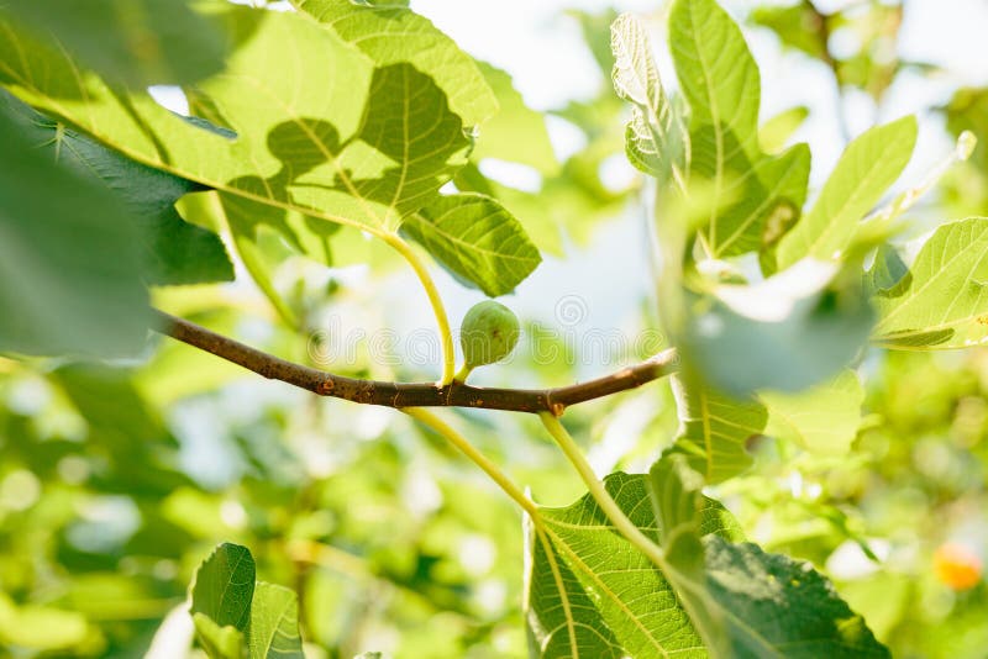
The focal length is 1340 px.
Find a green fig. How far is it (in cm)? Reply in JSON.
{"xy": [487, 335], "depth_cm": 47.5}
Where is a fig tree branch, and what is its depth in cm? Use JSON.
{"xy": [414, 391], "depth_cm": 48.3}
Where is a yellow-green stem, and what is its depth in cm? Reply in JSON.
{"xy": [602, 491], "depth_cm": 48.1}
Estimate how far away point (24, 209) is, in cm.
33.8
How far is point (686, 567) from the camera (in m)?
0.44
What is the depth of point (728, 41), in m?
0.46
